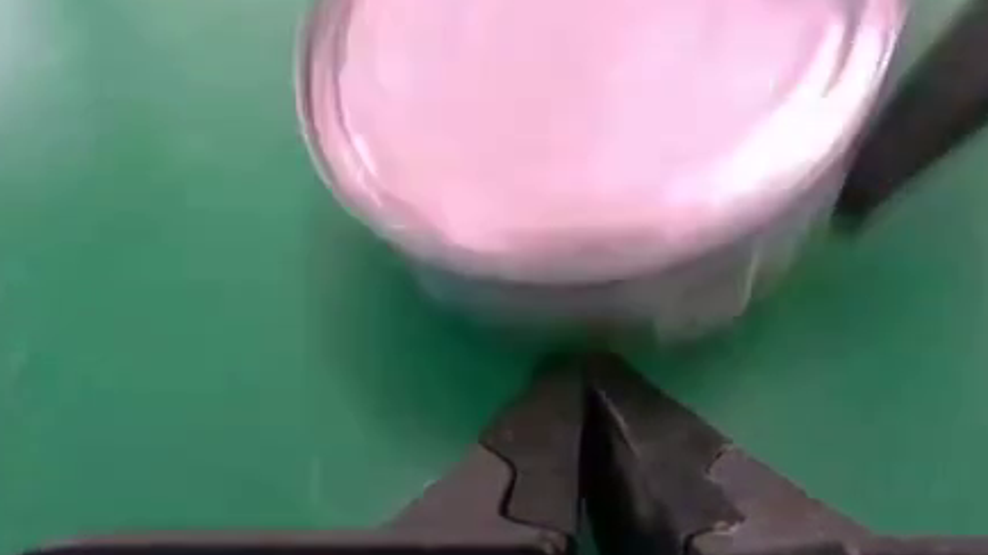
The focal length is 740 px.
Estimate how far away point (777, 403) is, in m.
0.12
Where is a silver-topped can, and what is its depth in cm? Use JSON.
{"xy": [602, 28], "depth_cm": 9.7}
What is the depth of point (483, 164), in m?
0.09
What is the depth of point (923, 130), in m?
0.10
